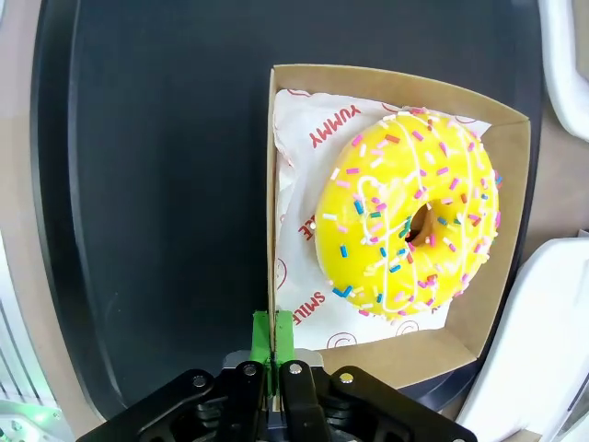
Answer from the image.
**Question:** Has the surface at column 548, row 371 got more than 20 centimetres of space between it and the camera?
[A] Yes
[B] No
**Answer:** A

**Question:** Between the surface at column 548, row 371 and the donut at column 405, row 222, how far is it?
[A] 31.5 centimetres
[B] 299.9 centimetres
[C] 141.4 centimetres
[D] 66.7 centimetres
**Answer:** A

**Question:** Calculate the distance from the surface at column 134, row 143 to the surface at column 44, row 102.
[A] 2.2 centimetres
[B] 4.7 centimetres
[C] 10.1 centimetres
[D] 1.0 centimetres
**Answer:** B

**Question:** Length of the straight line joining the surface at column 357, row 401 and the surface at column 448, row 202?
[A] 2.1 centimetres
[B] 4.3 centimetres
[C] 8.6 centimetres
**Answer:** C

